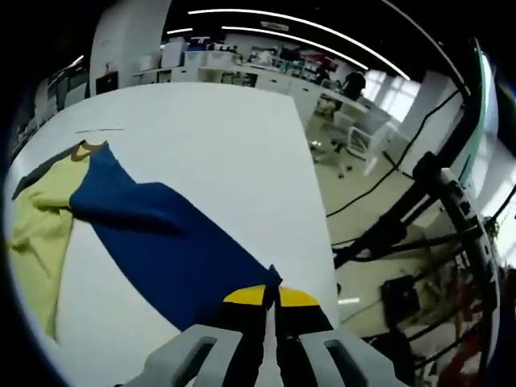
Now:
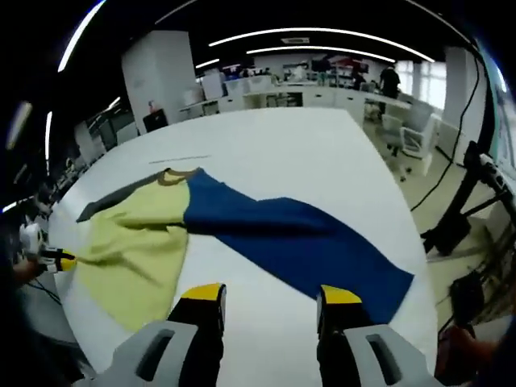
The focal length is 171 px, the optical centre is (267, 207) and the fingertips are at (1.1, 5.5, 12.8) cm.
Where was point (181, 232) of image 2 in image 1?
[68, 217]
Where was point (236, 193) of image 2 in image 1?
[123, 174]
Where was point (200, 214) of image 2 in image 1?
[83, 197]
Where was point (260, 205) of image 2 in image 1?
[132, 190]
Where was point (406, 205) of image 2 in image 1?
[323, 211]
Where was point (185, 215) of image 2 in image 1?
[71, 198]
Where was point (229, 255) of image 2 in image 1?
[97, 247]
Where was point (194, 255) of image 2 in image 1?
[73, 244]
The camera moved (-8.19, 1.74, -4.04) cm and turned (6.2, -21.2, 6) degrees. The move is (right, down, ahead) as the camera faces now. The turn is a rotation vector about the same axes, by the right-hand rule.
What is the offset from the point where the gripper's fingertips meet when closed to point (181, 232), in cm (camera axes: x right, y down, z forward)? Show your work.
Match in image 1: (68, 217)
Lens distortion: too large to triangulate
Depth ≈ 22.9 cm
Right of the camera ≈ -12.7 cm
Down from the camera ≈ 3.7 cm
From the fingertips = (right, down, depth) - fingertips = (-12.7, 3.7, 22.9) - (1.1, 5.5, 12.8) = (-13.8, -1.8, 10.1) cm
Between the fingers? no
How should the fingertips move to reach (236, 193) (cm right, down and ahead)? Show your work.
Match in image 1: (123, 174)
Lens distortion: too large to triangulate
Depth ≈ 28.9 cm
Right of the camera = (x - centre x) × depth / focal length = (236 - 267) × 28.9 / 171 = -5.2 cm
Down from the camera = (y - centre y) × depth / focal length = (193 - 207) × 28.9 / 171 = -2.4 cm
From the fingertips = (right, down, depth) - fingertips = (-5.2, -2.4, 28.9) - (1.1, 5.5, 12.8) = (-6.3, -7.9, 16.1) cm
Between the fingers? no
